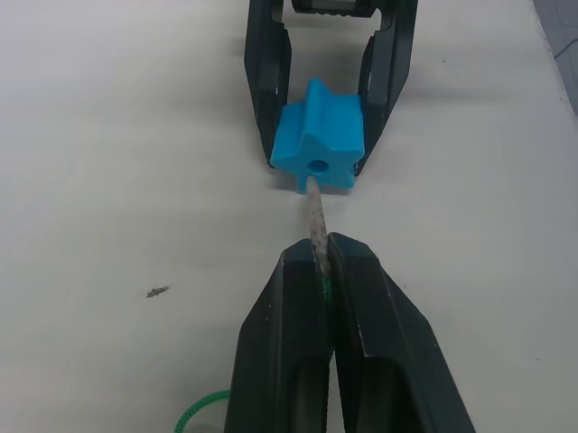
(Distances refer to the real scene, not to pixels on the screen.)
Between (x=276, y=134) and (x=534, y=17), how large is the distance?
0.535 ft

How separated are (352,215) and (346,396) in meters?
0.080

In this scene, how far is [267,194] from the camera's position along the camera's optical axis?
0.465 ft

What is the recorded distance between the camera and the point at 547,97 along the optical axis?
0.162 m

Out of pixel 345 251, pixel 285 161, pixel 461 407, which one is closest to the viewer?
pixel 461 407

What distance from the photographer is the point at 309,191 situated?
126mm

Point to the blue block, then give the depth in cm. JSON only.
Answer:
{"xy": [318, 143], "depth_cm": 11.7}

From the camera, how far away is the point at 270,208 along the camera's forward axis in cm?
13.8

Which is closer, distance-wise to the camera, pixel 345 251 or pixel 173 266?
pixel 345 251

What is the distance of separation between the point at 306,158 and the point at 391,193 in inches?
1.60

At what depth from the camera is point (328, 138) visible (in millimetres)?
118

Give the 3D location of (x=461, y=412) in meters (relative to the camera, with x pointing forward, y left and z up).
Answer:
(0.054, -0.026, -0.030)

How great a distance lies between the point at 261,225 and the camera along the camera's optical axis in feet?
0.443

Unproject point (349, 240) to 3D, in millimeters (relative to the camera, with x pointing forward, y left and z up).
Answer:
(90, -15, -6)

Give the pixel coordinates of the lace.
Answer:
(318, 225)

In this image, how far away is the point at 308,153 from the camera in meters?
0.121

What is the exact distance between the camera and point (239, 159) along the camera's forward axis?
15.1cm

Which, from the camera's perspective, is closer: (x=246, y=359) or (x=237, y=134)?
(x=246, y=359)
